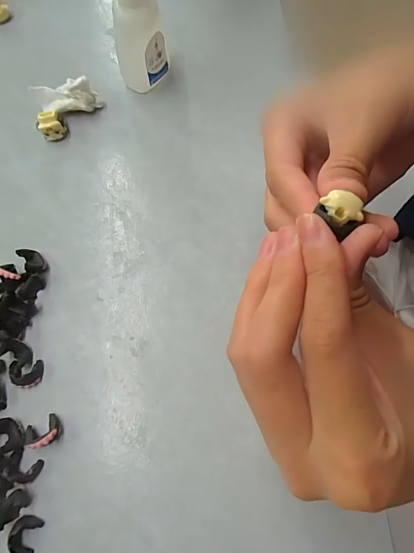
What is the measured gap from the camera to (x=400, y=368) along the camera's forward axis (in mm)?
123

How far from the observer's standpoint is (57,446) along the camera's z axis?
177 mm

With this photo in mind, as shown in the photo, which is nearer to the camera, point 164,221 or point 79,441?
point 79,441

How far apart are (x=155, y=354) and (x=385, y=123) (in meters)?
0.150

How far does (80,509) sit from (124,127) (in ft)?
0.708

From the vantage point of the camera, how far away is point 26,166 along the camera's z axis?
0.226 metres

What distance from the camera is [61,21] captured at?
0.263 m

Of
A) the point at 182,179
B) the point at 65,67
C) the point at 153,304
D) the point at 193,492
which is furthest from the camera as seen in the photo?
the point at 65,67

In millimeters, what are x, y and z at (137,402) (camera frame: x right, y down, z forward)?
(-36, 64, 183)

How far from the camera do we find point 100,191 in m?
0.220

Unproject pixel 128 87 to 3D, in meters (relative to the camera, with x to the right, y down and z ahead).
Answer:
(-0.053, -0.126, 0.240)

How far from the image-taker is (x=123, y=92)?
0.789 feet

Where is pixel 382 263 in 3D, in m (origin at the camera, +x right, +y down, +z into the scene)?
(0.211, -0.015, 0.433)

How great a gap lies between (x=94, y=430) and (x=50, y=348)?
4.8 centimetres

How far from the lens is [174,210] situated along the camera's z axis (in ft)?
0.707

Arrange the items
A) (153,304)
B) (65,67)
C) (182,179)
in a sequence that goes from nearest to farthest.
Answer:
(153,304) < (182,179) < (65,67)

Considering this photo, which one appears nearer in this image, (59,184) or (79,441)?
(79,441)

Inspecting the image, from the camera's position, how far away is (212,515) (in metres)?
0.168

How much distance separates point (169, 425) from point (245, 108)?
0.207 metres

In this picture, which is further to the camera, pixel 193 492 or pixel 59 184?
pixel 59 184

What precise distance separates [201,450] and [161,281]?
90 mm

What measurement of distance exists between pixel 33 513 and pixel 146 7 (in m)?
0.265

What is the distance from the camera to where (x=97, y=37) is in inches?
10.22
